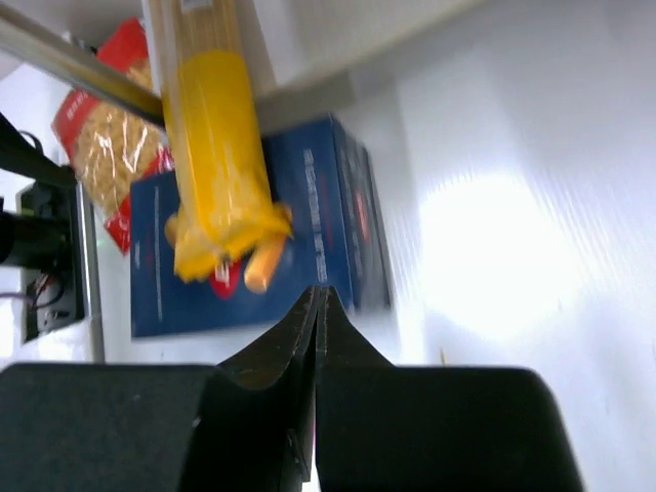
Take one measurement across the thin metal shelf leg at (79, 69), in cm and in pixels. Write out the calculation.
Physical size ~ 2.5 cm
Opposite edges: (71, 85), (88, 53)
Apparent size = sqrt((88 - 71)**2 + (85 - 53)**2) = 36 px
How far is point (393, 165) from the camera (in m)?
0.333
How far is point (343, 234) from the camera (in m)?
0.260
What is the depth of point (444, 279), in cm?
30.4
